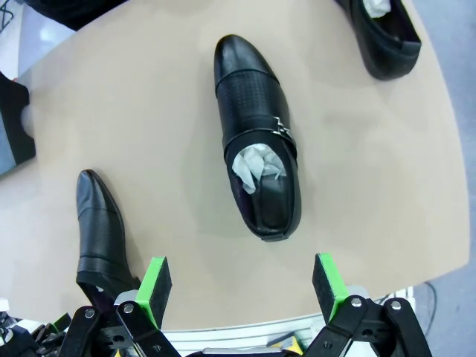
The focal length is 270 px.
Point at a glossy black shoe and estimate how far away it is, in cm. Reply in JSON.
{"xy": [250, 96], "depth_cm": 30.2}
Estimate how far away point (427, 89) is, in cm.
31.3
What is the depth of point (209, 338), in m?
0.570
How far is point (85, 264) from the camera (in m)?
0.345
